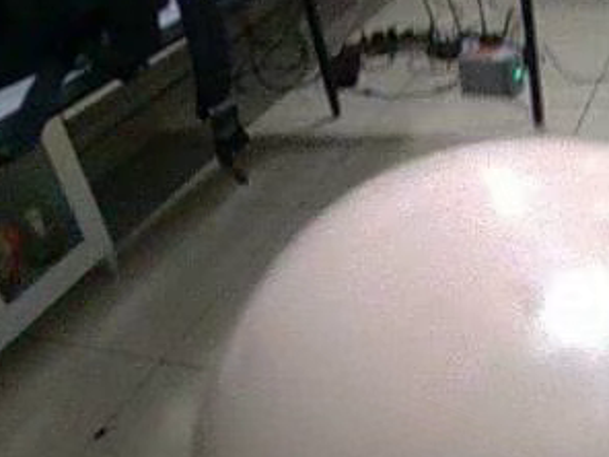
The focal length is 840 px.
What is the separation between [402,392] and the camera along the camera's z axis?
5.3cm

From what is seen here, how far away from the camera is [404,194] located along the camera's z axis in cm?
6.5

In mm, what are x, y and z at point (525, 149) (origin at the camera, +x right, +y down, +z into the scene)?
(19, -7, 70)

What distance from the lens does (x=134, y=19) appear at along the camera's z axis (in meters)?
0.662

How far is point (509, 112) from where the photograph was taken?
5.919 feet

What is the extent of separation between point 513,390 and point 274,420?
1.7cm

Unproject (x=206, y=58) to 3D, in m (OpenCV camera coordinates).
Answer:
(-0.083, -0.144, 0.717)

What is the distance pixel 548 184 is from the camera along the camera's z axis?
6.4 centimetres

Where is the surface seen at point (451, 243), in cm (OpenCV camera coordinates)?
(1.0, 0.1, 5.8)

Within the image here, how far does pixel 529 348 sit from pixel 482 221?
12 millimetres

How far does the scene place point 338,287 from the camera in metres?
0.059

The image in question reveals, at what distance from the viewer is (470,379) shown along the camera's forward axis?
0.168 feet

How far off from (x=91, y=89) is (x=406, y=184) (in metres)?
0.685

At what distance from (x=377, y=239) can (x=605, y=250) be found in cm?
1.6

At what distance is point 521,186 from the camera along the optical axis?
0.209 feet

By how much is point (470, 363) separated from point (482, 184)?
0.058 feet

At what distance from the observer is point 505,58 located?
1835mm
